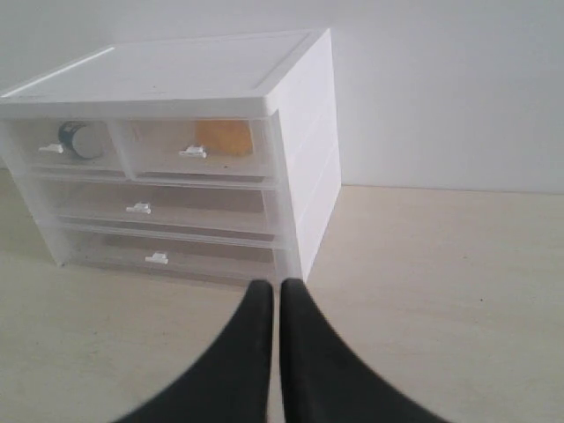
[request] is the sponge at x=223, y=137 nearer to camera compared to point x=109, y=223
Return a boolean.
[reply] true
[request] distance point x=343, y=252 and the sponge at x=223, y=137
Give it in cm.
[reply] Looks like 22.7 cm.
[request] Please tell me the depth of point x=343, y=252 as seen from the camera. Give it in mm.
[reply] Its depth is about 557 mm.
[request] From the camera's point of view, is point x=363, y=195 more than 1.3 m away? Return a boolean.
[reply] false
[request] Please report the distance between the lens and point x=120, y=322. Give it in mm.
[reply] That's 501 mm.
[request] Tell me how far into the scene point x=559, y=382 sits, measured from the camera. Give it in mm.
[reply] Around 369 mm.
